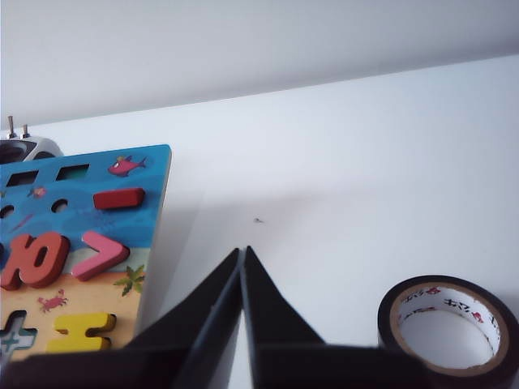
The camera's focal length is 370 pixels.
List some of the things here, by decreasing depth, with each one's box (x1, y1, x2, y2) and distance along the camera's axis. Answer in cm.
- white remote controller: [0, 116, 63, 165]; 37.0 cm
- wooden puzzle board: [0, 145, 171, 362]; 26.1 cm
- red puzzle piece: [93, 188, 145, 209]; 25.9 cm
- red puzzle piece: [1, 232, 70, 290]; 24.2 cm
- pink puzzle piece: [71, 231, 130, 281]; 23.6 cm
- yellow puzzle piece: [47, 313, 116, 353]; 20.9 cm
- black tape roll: [378, 276, 519, 389]; 19.8 cm

